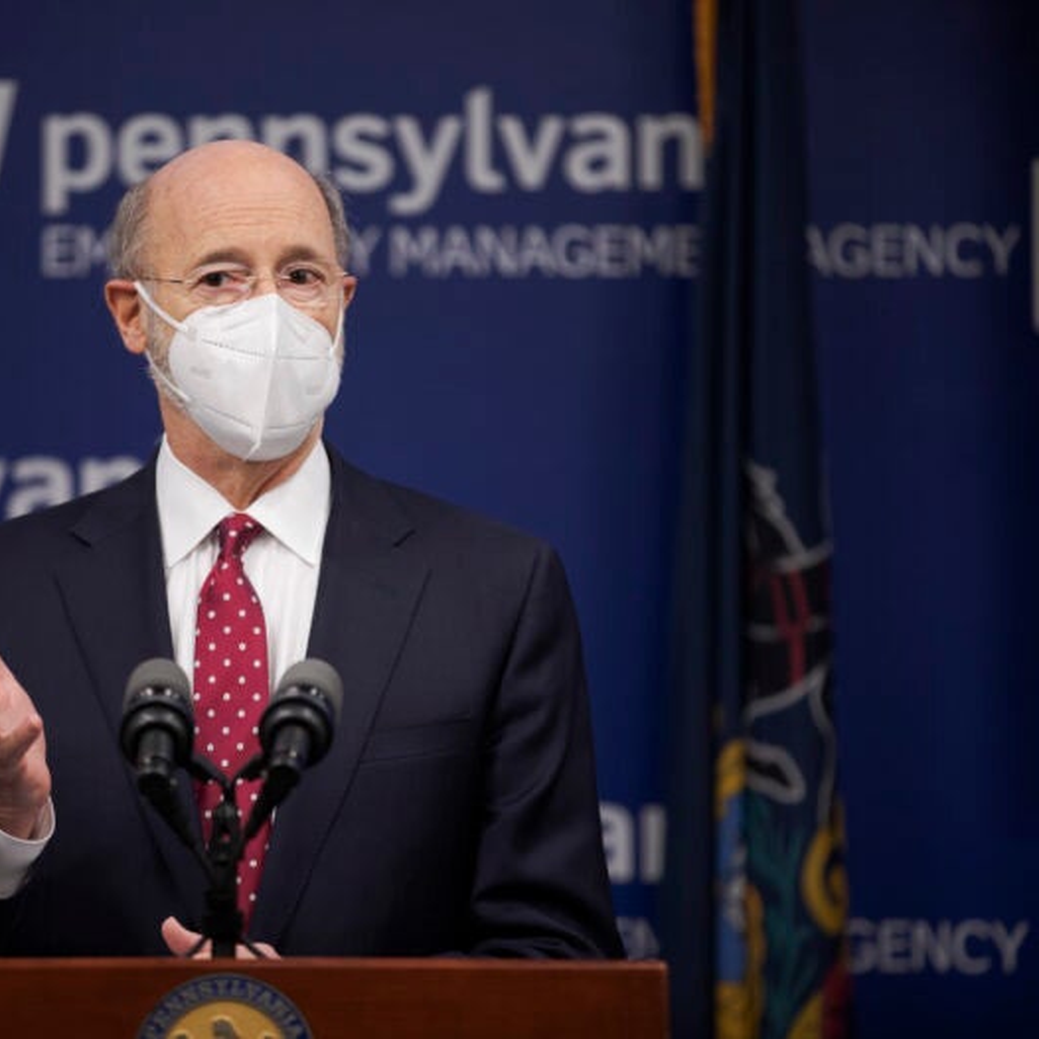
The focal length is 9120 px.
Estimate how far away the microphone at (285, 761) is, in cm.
499.6
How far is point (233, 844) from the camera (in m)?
4.999
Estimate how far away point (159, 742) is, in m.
4.990
